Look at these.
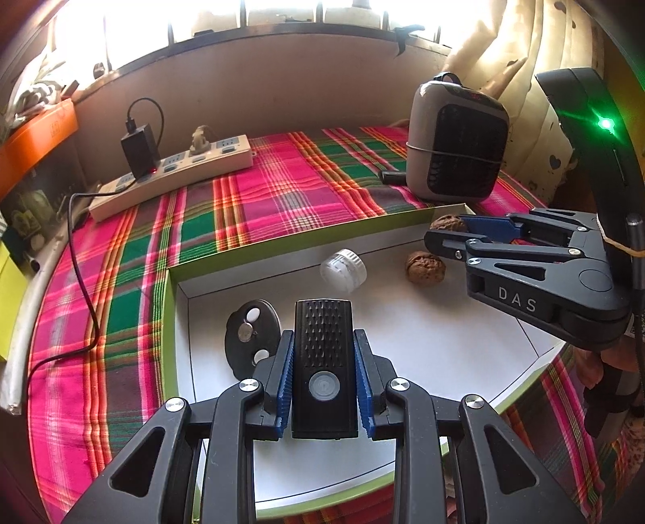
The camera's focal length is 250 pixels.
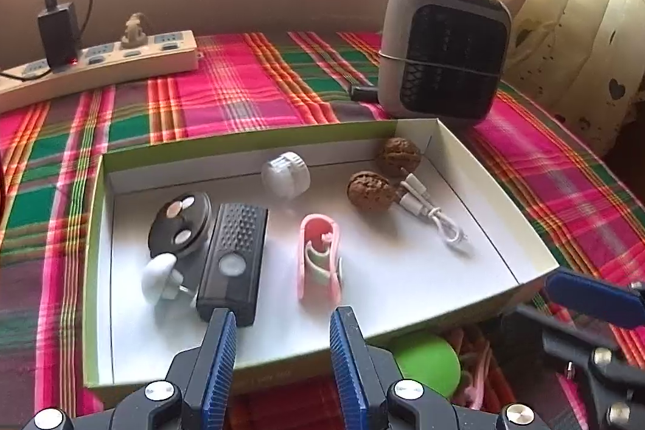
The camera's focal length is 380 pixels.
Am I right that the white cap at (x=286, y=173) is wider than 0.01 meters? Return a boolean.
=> True
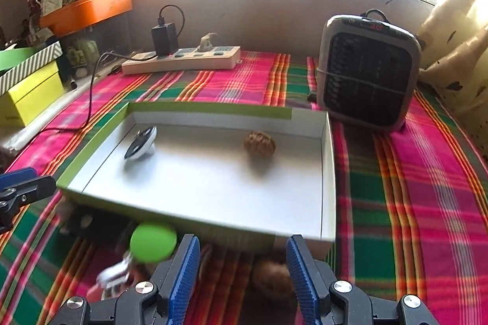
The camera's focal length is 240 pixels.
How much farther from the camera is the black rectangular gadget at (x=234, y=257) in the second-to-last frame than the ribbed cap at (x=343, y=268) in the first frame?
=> 0.026 meters.
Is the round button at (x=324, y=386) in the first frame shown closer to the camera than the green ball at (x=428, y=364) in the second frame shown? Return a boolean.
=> True
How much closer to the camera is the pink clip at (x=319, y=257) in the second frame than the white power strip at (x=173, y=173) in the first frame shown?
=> 0.064 meters.
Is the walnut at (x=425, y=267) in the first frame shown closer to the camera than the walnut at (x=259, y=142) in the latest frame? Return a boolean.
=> True
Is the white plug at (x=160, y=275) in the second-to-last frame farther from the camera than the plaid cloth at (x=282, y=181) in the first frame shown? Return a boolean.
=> False
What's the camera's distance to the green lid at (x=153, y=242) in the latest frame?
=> Around 0.145 meters.
